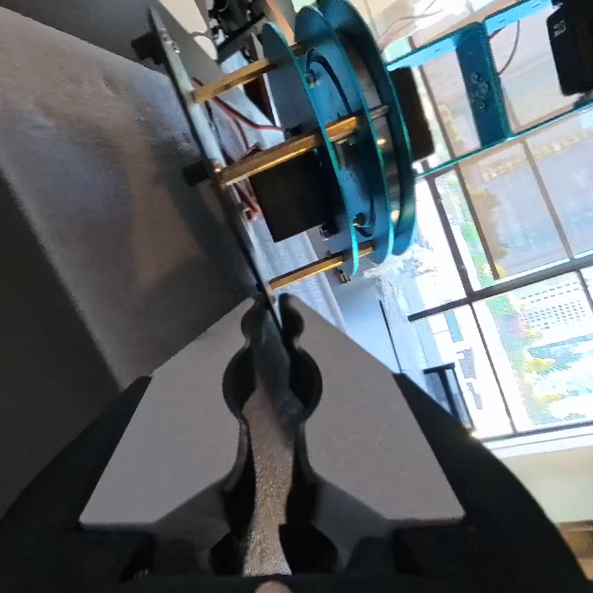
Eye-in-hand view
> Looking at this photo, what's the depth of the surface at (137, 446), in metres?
0.073
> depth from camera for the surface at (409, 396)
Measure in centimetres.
8.8
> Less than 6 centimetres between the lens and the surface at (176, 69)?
Nope
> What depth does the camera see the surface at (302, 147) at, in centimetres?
15.1
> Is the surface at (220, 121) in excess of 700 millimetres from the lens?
Nope
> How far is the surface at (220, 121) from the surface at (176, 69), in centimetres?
17.0
